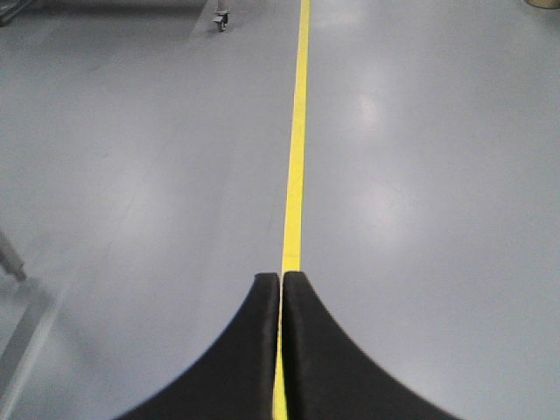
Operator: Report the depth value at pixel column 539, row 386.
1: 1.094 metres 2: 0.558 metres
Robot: 1
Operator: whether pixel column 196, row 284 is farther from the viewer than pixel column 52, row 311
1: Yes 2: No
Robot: 2
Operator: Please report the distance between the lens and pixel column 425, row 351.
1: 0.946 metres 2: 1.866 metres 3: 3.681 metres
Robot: 1
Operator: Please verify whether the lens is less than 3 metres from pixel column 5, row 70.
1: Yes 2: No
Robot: 1
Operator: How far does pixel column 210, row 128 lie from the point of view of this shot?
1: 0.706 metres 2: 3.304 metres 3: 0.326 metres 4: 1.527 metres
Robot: 4
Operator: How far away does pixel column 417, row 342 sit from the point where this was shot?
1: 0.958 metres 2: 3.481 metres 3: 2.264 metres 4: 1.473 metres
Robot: 1
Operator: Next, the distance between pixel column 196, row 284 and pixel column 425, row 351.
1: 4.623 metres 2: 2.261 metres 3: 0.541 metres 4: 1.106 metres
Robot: 3
